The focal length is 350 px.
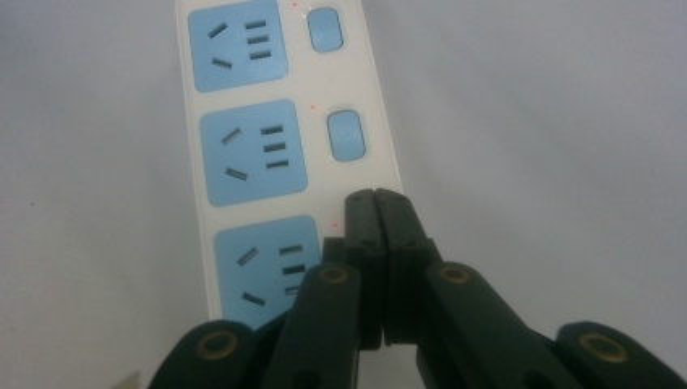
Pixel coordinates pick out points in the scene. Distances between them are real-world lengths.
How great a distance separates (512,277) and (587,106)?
0.273ft

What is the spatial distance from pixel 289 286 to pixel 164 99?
105 millimetres

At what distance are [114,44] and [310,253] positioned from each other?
138 mm

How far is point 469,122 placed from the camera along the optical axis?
153 millimetres

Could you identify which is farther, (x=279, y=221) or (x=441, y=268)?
(x=279, y=221)

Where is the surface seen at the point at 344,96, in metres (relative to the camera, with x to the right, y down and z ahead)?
(0.001, -0.035, 0.125)

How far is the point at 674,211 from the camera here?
0.477 ft

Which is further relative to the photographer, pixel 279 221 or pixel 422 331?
pixel 279 221

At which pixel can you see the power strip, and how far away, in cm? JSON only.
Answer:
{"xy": [276, 153], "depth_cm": 12.1}

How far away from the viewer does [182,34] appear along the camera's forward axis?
0.427 ft

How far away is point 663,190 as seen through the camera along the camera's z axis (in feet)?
0.483

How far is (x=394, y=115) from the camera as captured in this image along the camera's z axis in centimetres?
15.4

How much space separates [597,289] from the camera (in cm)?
14.1

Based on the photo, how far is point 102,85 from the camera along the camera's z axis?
159 millimetres

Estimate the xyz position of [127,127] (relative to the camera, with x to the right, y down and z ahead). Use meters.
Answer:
(-0.096, -0.030, 0.155)

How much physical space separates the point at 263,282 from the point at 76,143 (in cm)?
11.2

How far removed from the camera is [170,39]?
0.162 meters

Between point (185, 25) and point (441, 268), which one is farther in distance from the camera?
point (185, 25)
